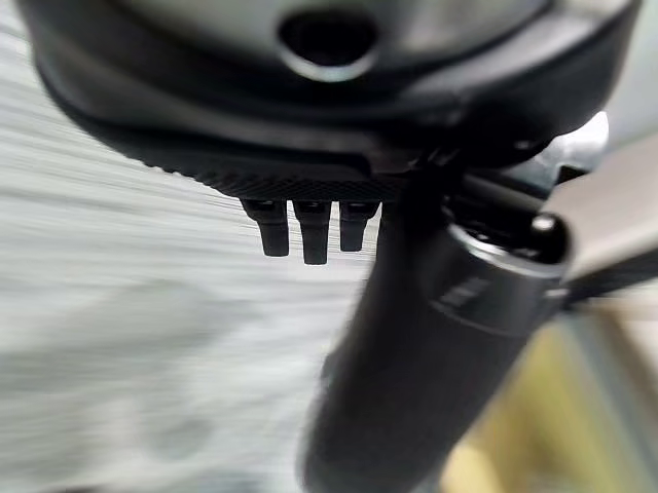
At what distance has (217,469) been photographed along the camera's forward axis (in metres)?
0.219

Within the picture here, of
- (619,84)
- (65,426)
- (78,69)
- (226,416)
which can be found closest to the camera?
(78,69)

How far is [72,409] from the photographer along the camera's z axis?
0.604ft

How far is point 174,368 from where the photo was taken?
0.738 ft

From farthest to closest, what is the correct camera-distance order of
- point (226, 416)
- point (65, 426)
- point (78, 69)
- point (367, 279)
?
point (226, 416) → point (65, 426) → point (367, 279) → point (78, 69)

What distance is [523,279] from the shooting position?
50 millimetres

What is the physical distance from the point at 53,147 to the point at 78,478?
0.221 meters

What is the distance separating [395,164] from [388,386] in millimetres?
44

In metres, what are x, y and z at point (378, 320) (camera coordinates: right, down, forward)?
(0.007, 0.012, 0.061)

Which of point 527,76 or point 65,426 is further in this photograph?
point 65,426

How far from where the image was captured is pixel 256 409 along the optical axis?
250 mm

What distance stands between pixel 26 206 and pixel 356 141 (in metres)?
0.261

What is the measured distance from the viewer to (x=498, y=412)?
31.4 cm

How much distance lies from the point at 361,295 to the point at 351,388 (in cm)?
2.0

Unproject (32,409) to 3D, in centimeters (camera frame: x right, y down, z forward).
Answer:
(-17.6, 8.5, 17.3)

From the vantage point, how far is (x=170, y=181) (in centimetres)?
27.6

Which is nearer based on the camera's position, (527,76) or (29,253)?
(527,76)

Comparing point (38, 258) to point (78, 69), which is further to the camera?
point (38, 258)

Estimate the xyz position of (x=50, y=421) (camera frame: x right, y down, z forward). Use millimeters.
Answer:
(-168, 93, 176)

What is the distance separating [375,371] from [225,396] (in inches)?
8.58

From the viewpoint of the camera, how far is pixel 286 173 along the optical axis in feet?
0.213

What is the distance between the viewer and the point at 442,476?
298 millimetres

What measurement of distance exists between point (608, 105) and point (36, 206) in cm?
70.7
